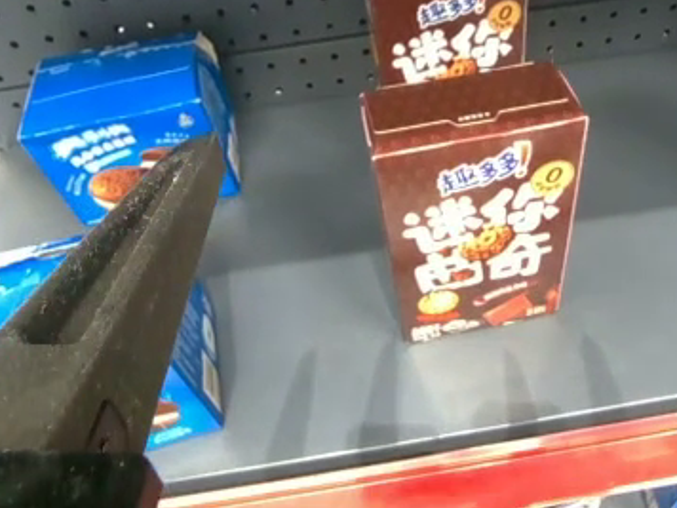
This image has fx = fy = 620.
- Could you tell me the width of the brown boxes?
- 9.6 cm.
